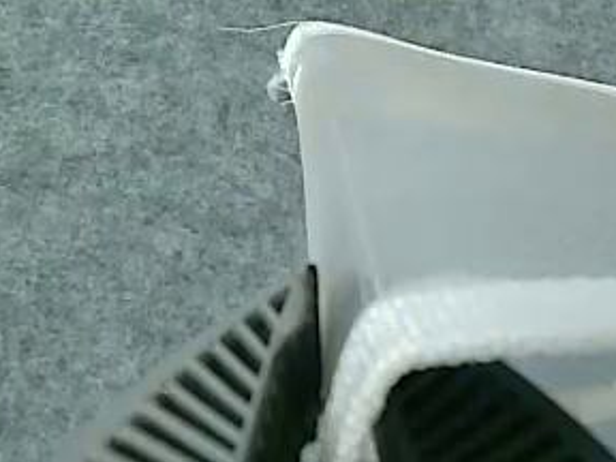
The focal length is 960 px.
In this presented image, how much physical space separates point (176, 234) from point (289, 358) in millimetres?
211

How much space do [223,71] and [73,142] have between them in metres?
0.06

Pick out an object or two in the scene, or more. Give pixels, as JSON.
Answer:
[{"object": "clear pouch", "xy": [593, 212]}]

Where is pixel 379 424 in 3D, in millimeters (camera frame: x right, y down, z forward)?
(8, 22, 112)

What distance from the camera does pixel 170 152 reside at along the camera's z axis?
339mm

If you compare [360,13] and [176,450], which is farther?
[360,13]

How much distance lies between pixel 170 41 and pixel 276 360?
258 millimetres

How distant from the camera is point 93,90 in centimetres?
34.9

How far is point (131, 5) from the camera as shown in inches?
14.31

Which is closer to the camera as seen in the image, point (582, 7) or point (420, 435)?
point (420, 435)

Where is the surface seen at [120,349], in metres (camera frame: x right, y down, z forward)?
(-0.058, 0.037, 0.314)

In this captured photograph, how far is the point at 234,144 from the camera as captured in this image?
1.115ft

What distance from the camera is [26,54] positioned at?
35.6 centimetres

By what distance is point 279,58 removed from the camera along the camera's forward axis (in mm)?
353

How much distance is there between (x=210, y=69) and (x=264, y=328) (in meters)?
0.24

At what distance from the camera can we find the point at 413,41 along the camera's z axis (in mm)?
355

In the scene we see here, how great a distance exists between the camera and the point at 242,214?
0.33 meters
